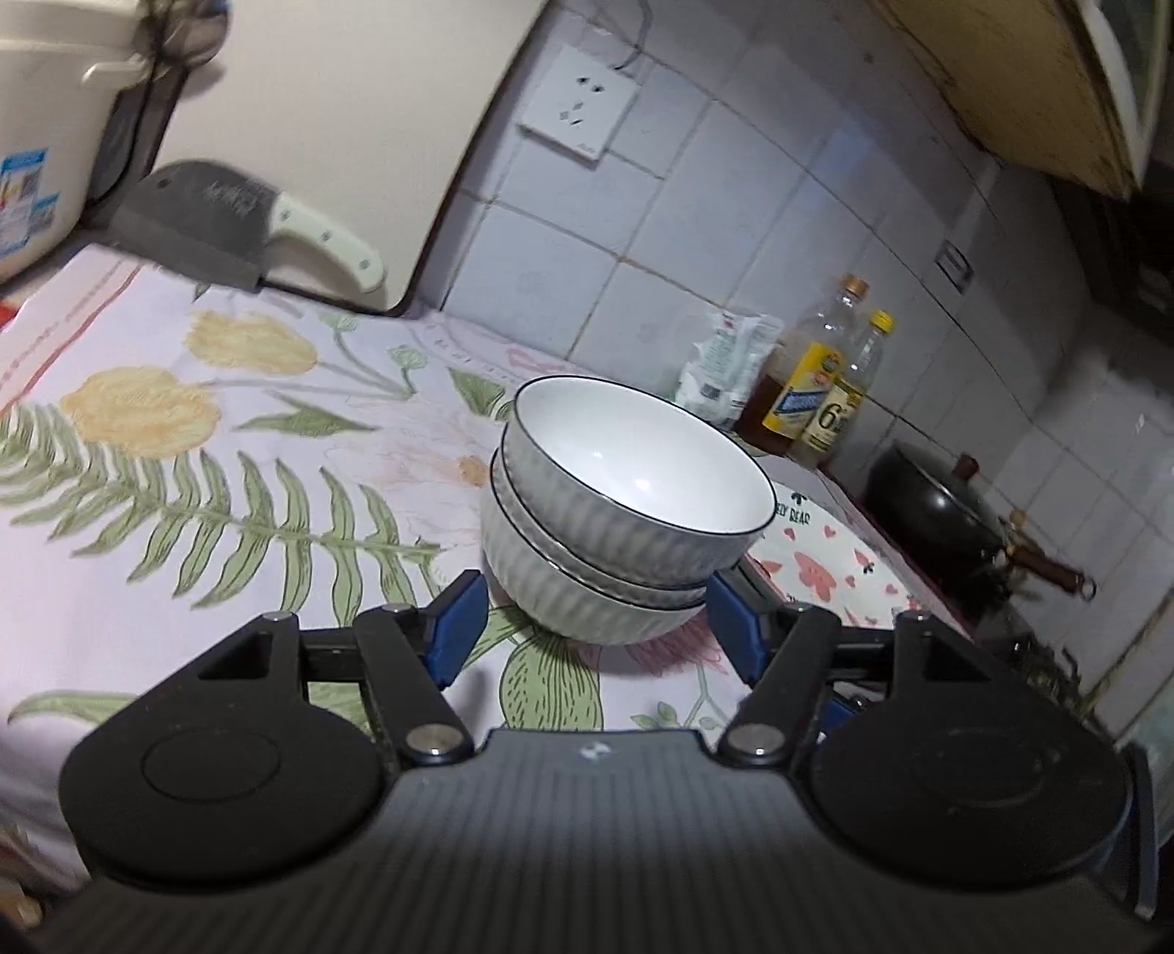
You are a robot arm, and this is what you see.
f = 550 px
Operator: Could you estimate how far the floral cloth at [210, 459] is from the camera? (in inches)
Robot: 8.5 inches, roughly.
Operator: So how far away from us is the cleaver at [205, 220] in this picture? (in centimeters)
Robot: It's about 32.2 centimeters away.
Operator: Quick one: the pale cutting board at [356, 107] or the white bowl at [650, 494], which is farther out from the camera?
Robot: The pale cutting board, by depth.
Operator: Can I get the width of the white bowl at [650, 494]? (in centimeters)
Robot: 10.0 centimeters
